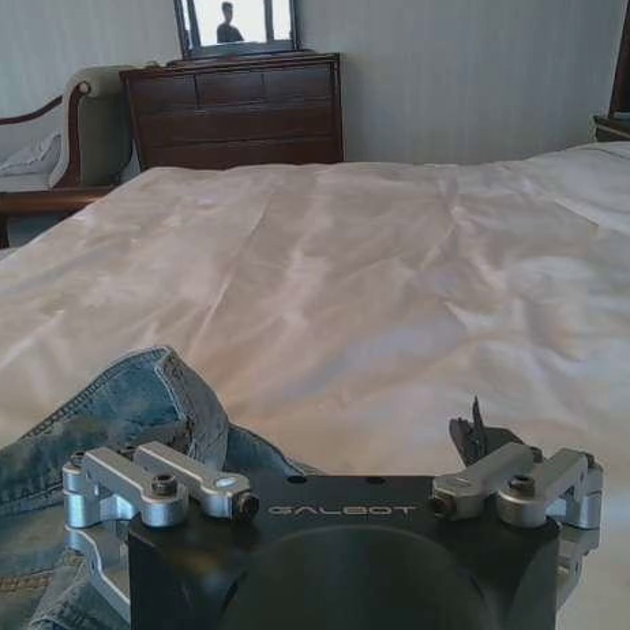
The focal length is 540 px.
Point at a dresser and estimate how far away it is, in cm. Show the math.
Position in the image: (242, 111)
Edges: (131, 117), (340, 106)
Apparent size = √((340 - 131)² + (117 - 106)²) = 209 px
Physical size ≈ 114.0 cm
Distance from the camera = focal length · physical size / apparent size = 540 · 114.0 / 209 = 294.5 cm
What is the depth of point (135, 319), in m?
0.673
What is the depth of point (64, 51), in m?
3.232
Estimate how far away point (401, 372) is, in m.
0.552
